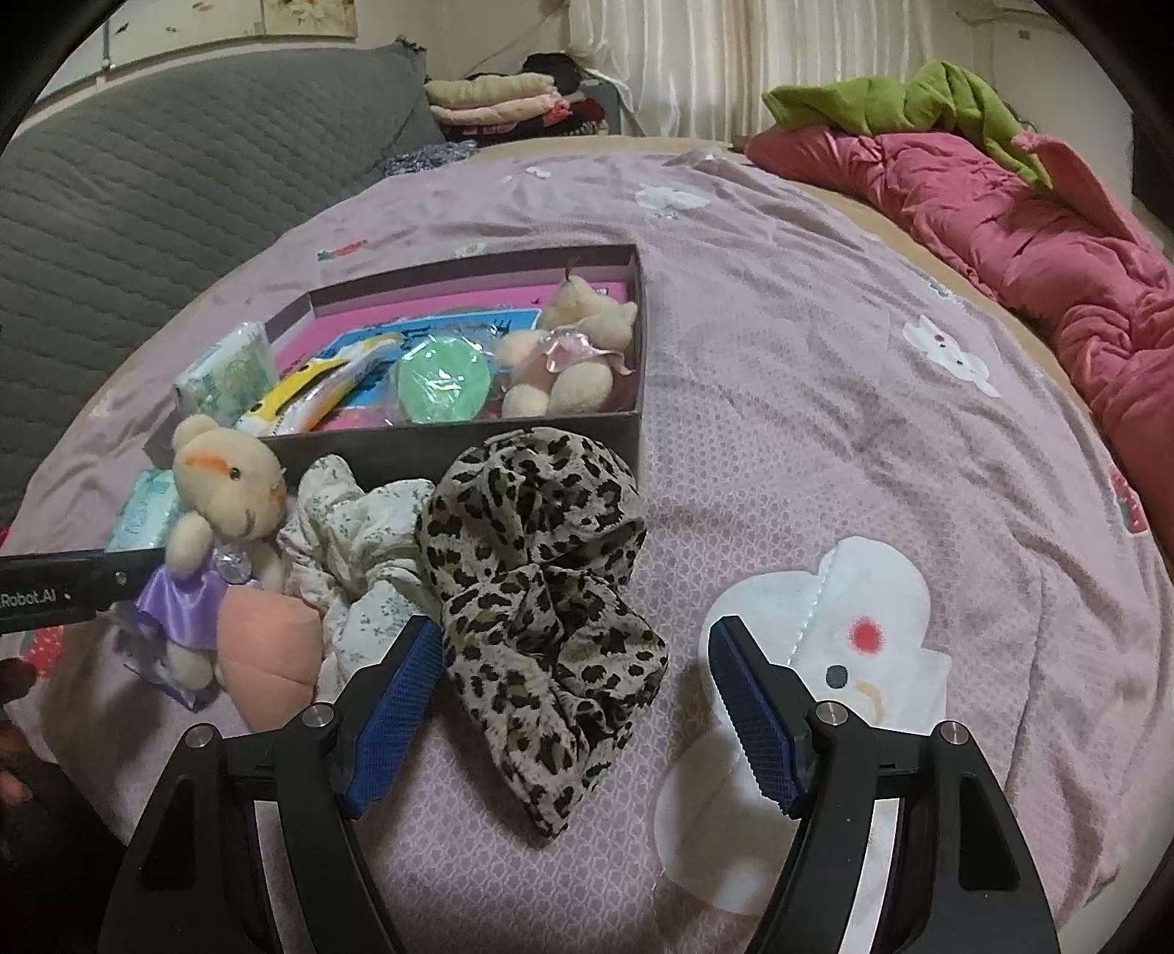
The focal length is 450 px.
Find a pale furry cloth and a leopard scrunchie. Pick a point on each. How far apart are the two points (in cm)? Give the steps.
Pale furry cloth: pixel (348, 544), depth ≈ 12.9 cm
Leopard scrunchie: pixel (532, 528), depth ≈ 12.0 cm
Difference in the image plane ≈ 6.0 cm
Depth difference = 12.9 − 12.0 = 0.9 cm
Total distance = √(difference in the image plane² + depth difference²) = √(6.0² + 0.9²) = 6.1 cm
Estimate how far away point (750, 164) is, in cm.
82.6
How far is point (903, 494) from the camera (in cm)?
16.5
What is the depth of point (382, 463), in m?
0.17
